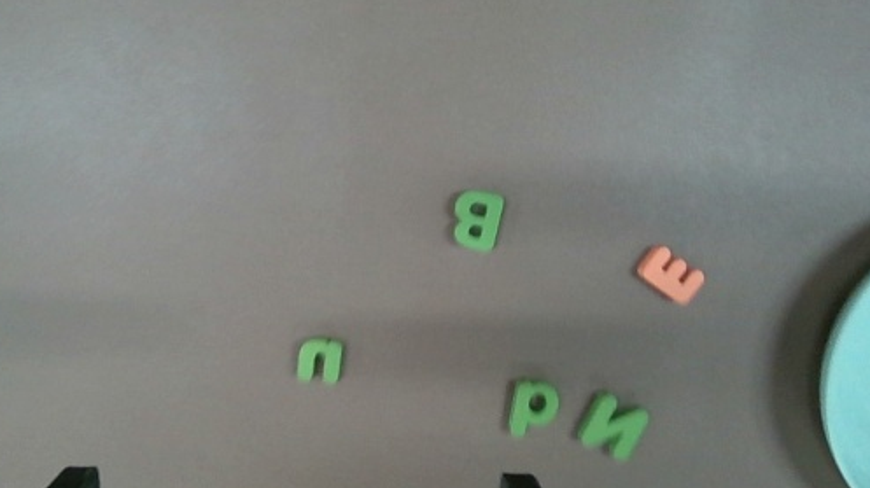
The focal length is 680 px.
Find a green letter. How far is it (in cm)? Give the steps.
Pixel: (604, 429)
Edges: (586, 414), (638, 440)
Size in the image = sqrt((638 - 586)**2 + (440 - 414)**2) = 58 px
True size ~ 3.4 cm
Distance from the camera = focal length * true size / size in the image = 680 * 3.4 / 58 = 39.9 cm
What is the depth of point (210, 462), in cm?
40.2
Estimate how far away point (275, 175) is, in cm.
37.6
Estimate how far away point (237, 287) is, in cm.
38.6
